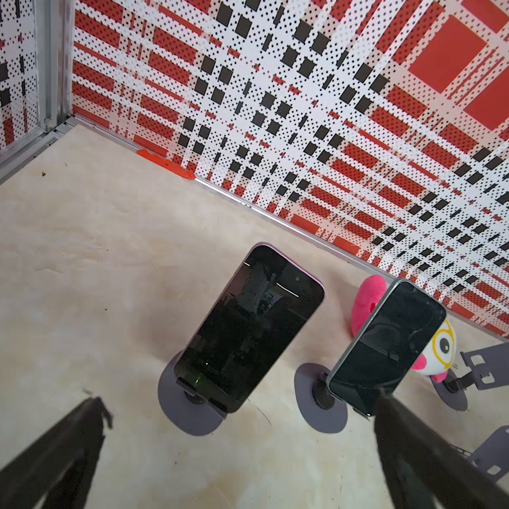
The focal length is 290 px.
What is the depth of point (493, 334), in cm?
75.4
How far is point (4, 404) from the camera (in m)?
0.24
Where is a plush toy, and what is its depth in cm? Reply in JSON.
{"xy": [435, 359], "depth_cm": 45.0}
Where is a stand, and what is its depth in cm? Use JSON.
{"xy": [322, 409], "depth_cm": 37.8}
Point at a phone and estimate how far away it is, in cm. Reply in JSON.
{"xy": [271, 297], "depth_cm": 23.7}
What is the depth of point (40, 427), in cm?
24.8
